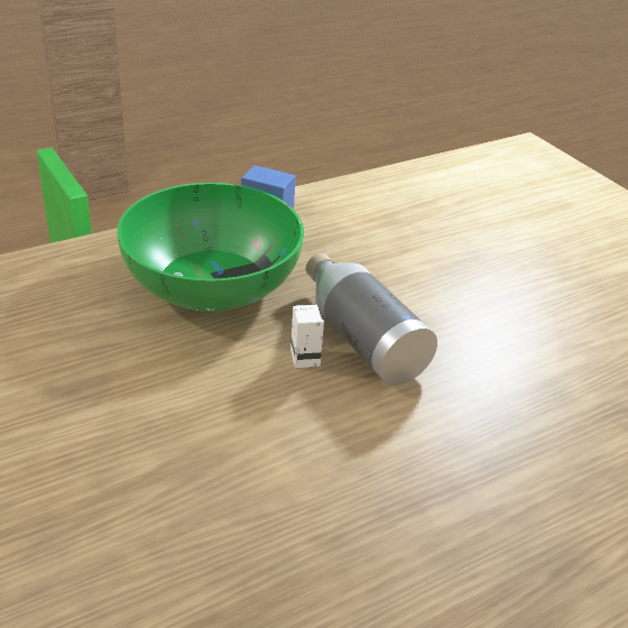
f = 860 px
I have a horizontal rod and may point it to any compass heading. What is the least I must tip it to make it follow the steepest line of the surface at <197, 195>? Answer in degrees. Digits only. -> 81
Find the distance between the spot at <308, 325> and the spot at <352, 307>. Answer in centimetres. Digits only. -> 5.2
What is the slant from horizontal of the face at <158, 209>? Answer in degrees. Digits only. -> 77
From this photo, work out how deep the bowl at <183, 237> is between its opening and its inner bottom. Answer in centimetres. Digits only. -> 6.7
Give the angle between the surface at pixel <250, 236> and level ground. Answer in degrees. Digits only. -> 47
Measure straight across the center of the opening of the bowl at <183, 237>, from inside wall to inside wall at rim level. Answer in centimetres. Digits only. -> 19.1
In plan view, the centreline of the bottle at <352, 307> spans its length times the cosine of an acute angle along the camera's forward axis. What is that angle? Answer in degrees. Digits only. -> 33
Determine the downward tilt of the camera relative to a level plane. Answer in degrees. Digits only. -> 37
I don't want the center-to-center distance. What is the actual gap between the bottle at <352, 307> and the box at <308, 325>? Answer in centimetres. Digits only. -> 2.0
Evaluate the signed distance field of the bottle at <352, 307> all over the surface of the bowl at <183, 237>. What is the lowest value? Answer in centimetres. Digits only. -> 1.2
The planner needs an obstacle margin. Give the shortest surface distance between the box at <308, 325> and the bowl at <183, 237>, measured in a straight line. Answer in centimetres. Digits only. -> 4.5
